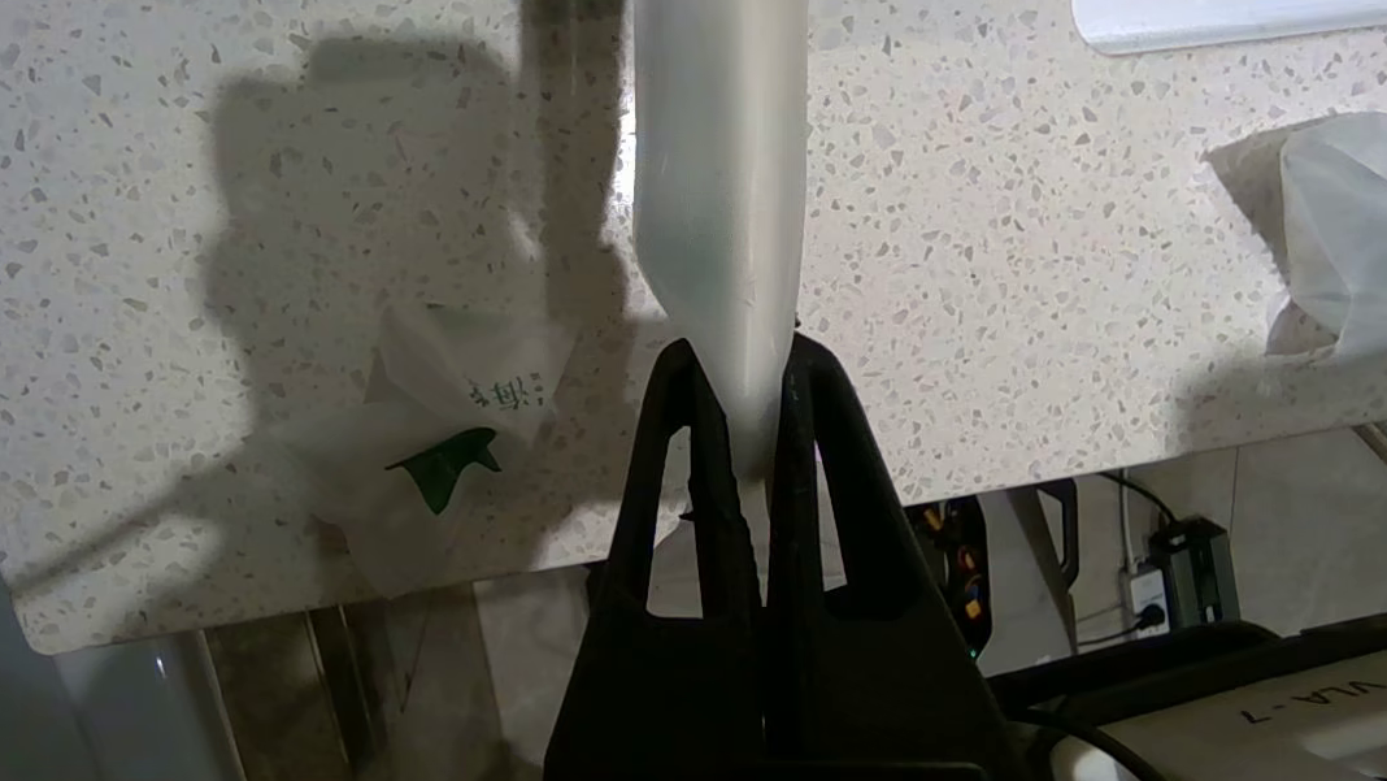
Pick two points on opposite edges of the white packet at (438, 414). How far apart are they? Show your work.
Physical size ≈ 7.4 cm
Opposite edges: (336, 524), (527, 320)
Size in pixels = √((527 - 336)² + (524 - 320)²) = 279 px
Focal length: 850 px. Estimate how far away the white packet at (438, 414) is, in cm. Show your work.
Distance from the camera = focal length · physical size / size in pixels = 850 · 7.4 / 279 = 22.5 cm
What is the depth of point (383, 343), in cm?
20.9
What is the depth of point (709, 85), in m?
0.106
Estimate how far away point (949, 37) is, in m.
0.235
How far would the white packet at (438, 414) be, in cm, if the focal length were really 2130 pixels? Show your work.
Distance from the camera = focal length · physical size / size in pixels = 2130 · 7.4 / 279 = 56.5 cm
